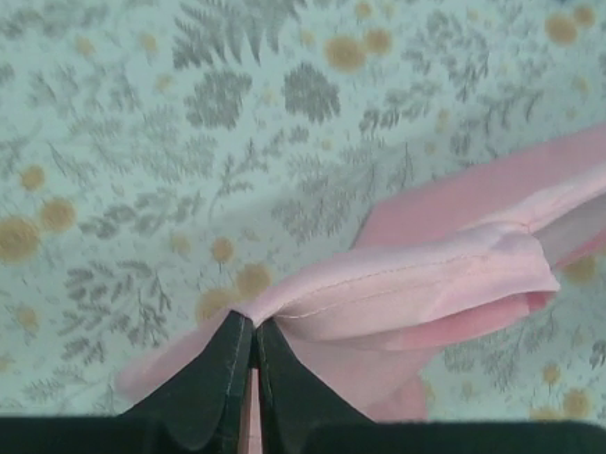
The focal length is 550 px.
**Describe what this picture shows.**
A dark two-fingered gripper holds a piece of pink cloth over a pale surface printed with leaves and round shapes.

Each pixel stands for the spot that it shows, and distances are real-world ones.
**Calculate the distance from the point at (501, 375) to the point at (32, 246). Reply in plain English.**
43.6 cm or so.

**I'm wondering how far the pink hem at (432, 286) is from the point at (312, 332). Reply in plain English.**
Around 3.8 cm.

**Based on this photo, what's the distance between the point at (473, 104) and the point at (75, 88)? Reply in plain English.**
My estimate is 39.3 cm.

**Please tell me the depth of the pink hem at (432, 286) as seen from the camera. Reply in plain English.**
Close to 16.1 cm.

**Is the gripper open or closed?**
The gripper's dark fingers are closed together, pinching the fabric.

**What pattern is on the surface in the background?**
It has a botanical print of grey leaves and sprigs with yellowish-tan round shapes on a pale background.

